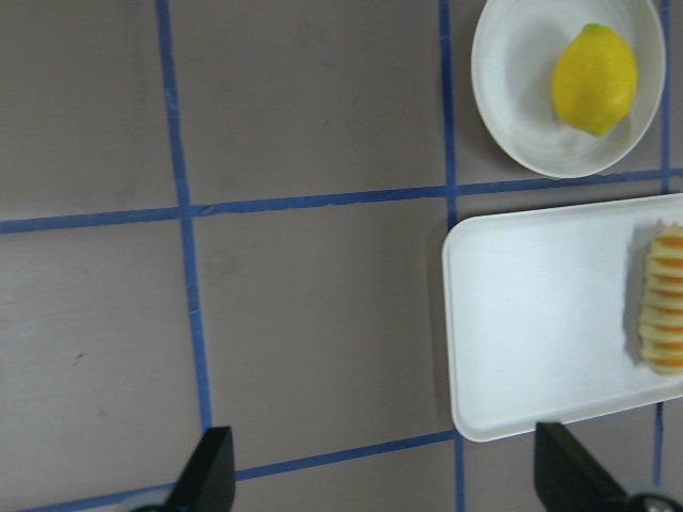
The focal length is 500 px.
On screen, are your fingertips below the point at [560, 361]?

Yes

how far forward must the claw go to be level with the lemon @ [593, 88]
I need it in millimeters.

271 millimeters

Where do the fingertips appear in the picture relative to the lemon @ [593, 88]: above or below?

Below

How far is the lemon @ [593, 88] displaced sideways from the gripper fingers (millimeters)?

Right 194 millimeters

